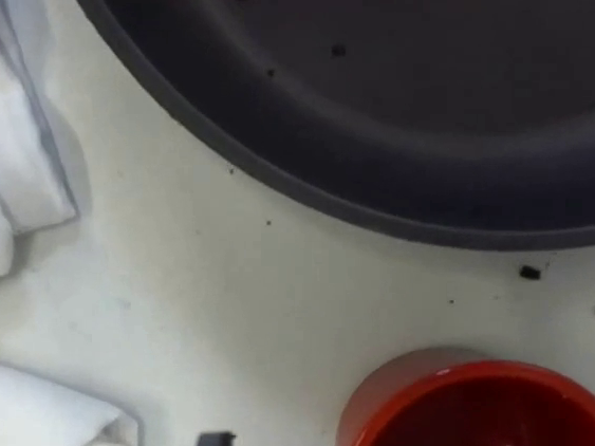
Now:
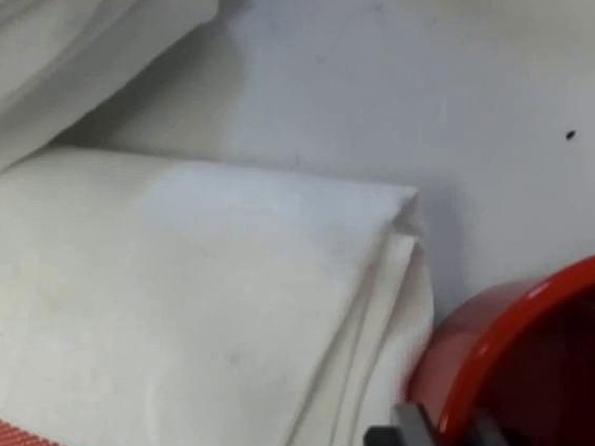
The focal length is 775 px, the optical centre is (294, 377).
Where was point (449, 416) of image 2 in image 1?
on the gripper
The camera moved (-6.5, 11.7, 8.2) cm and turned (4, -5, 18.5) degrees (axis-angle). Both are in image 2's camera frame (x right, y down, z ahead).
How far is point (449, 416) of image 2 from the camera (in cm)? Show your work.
In image 1: it moves with the camera, so can't triangulate
Depth by eye ~ 15.7 cm
